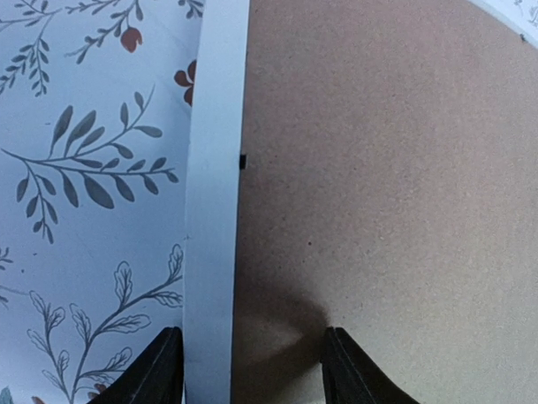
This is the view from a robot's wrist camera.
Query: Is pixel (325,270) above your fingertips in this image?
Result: yes
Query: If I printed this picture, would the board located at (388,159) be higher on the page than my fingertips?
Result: yes
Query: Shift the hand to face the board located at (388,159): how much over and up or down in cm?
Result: right 4.9 cm, up 5.3 cm
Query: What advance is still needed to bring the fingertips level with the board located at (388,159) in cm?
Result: 3.5 cm
